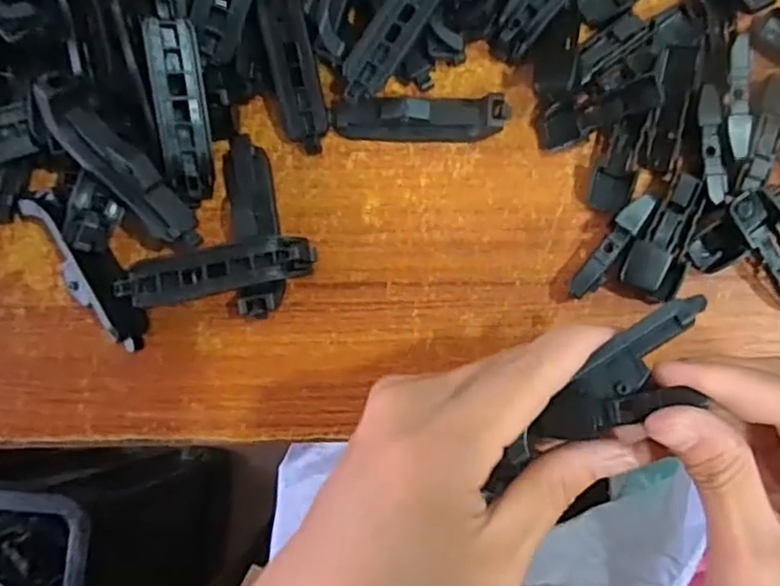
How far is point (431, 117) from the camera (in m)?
0.27
